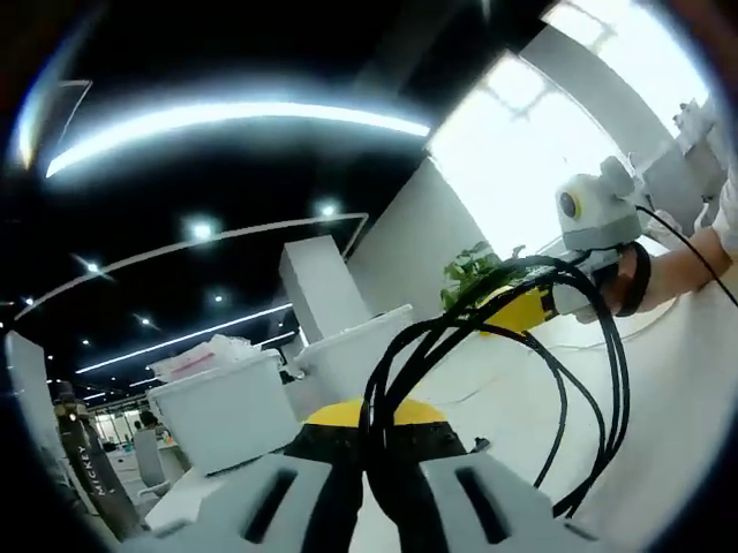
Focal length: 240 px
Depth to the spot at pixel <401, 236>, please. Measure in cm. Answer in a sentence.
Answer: The spot at pixel <401, 236> lies at roughly 353.0 cm from the camera.
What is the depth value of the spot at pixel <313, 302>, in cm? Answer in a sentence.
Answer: The distance between the lens and the spot at pixel <313, 302> is 295.9 cm.
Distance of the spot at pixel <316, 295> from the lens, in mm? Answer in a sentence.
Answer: The spot at pixel <316, 295> lies at roughly 3027 mm from the camera.
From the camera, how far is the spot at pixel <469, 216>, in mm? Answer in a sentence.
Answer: The spot at pixel <469, 216> is at a depth of 2563 mm.
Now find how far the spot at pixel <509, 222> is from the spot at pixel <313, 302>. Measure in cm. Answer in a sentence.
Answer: The distance of the spot at pixel <313, 302> from the spot at pixel <509, 222> is about 246.3 cm.
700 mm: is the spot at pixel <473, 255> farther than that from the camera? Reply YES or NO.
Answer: YES
